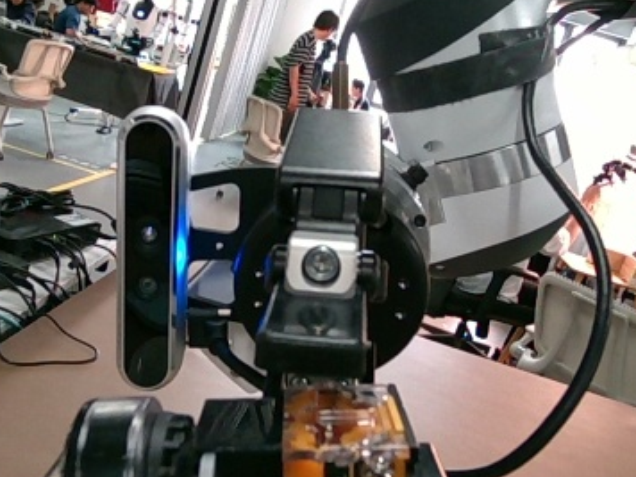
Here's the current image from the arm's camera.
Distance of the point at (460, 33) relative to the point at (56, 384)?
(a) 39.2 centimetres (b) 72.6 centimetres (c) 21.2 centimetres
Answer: (b) 72.6 centimetres
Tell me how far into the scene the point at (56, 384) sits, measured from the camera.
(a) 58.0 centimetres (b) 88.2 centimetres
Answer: (b) 88.2 centimetres
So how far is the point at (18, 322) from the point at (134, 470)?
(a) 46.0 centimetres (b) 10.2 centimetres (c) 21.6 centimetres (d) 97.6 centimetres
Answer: (d) 97.6 centimetres
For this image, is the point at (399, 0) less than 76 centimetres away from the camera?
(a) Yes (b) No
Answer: (a) Yes
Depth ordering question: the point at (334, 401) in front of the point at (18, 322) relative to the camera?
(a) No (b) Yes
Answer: (b) Yes
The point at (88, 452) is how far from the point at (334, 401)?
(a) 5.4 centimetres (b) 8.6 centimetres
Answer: (a) 5.4 centimetres
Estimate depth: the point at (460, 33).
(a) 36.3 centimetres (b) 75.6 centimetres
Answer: (a) 36.3 centimetres
